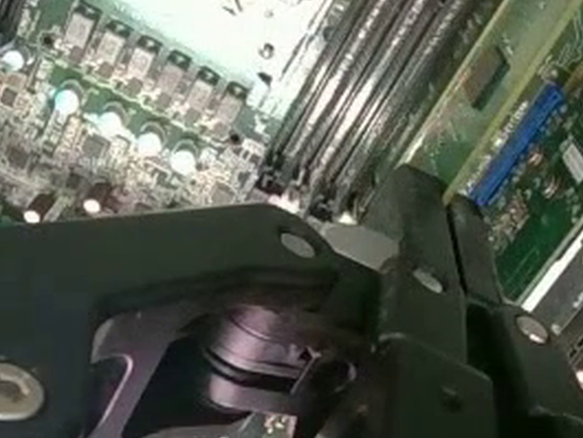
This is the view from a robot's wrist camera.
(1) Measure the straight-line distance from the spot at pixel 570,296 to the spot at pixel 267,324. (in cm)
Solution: about 14.5 centimeters
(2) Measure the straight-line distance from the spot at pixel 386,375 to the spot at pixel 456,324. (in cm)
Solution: about 2.8 centimeters
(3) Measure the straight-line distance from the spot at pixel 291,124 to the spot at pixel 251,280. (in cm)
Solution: about 18.5 centimeters
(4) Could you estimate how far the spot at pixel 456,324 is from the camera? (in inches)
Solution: about 4.7 inches
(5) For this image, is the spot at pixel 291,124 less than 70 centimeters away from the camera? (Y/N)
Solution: Y
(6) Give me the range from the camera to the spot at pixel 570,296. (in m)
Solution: about 0.236 meters
